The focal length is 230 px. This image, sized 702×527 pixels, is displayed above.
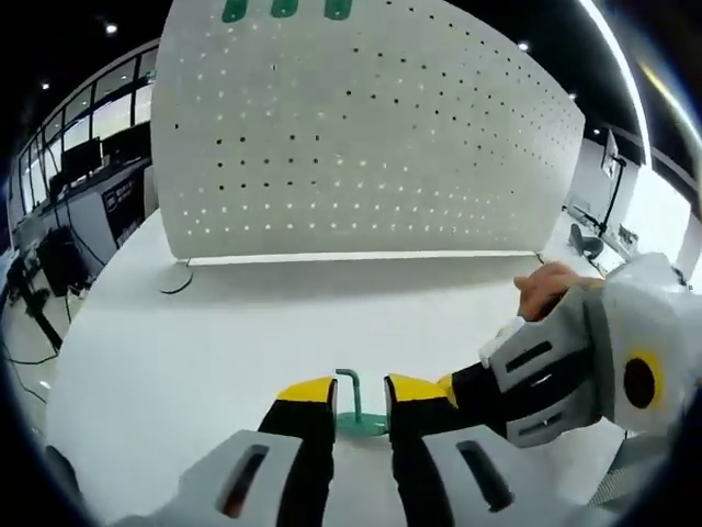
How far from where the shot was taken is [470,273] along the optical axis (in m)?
0.317

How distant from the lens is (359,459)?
0.381 ft

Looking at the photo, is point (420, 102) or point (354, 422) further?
point (420, 102)

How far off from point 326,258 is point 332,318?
4.01 inches

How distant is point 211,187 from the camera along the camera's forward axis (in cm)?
20.3

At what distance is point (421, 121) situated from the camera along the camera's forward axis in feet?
0.702

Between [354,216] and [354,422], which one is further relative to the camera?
[354,216]

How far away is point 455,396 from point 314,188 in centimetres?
22.9

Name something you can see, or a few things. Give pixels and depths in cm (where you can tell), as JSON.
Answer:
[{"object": "white table", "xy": [165, 362]}, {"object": "green hook", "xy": [362, 425], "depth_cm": 12.5}, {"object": "perforated mounting plate", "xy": [362, 132], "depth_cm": 21.1}]

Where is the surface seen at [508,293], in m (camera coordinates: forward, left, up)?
(0.287, -0.222, -0.037)

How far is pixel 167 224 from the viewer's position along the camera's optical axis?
0.208m

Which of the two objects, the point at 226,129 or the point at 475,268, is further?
the point at 475,268

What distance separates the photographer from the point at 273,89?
0.531 feet

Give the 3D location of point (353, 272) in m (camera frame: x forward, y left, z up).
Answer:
(0.283, 0.004, -0.005)

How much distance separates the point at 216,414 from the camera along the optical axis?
122 mm

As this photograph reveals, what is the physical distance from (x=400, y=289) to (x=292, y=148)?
197mm

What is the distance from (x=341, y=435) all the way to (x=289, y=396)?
7.4 cm

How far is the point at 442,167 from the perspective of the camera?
0.255 meters
